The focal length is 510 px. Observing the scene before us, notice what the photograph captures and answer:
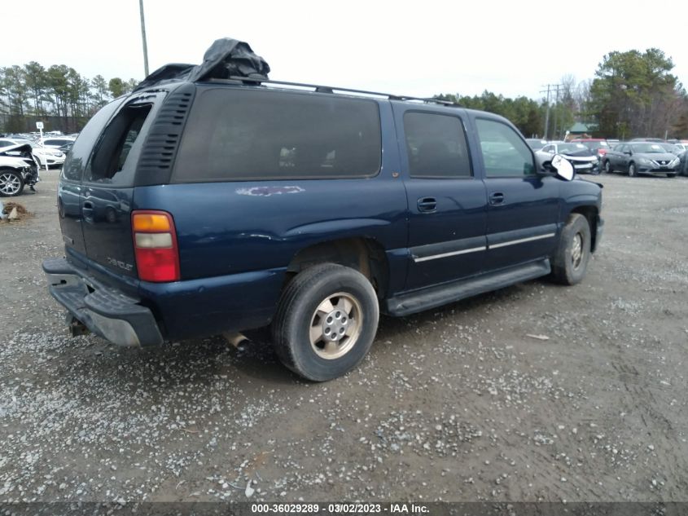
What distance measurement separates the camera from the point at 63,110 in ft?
226

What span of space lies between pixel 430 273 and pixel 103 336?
7.54 ft

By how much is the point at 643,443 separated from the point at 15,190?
15148 millimetres

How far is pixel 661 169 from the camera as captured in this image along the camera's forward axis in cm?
2120

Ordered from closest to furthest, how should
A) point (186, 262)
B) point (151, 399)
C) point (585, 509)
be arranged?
point (585, 509) → point (186, 262) → point (151, 399)

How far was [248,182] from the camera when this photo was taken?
2.89 metres

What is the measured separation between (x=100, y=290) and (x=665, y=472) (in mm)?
3236

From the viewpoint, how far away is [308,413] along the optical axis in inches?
119

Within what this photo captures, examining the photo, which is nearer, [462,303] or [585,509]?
[585,509]

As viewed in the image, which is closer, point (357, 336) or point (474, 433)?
point (474, 433)

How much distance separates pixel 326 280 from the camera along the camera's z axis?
127 inches

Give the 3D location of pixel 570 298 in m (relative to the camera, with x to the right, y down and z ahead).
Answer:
(2.29, 0.41, 5.12)

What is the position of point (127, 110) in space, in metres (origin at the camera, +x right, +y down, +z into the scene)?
(-1.40, -0.95, 3.27)

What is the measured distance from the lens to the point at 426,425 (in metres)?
2.89

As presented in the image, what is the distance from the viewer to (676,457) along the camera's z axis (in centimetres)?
261

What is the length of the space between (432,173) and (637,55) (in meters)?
62.9

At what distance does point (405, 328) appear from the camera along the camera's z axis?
4.37 m

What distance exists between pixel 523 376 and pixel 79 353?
325 cm

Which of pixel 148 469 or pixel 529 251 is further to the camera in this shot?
pixel 529 251

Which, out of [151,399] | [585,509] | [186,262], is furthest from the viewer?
[151,399]

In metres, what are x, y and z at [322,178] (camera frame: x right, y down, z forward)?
(-0.13, -0.50, 3.23)

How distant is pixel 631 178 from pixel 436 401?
21.8 meters

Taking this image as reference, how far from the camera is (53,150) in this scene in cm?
2670
